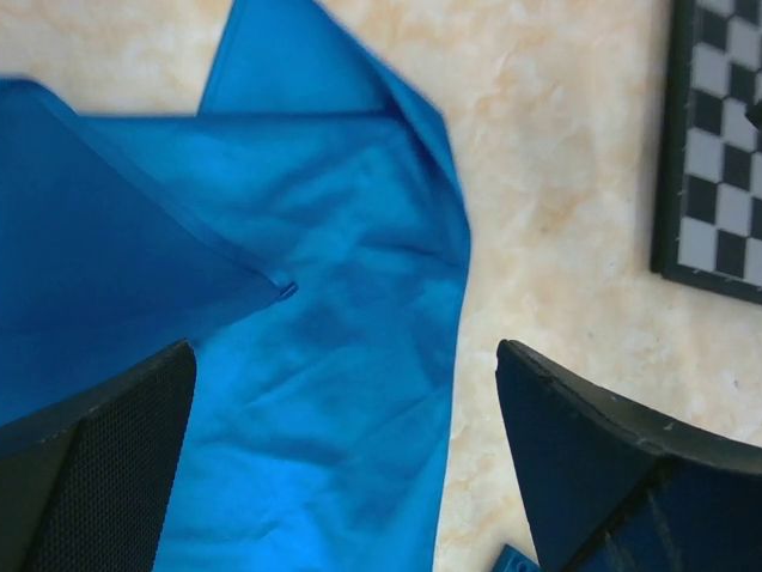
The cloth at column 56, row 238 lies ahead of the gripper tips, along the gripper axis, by 4.2 inches.
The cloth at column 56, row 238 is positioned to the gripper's left.
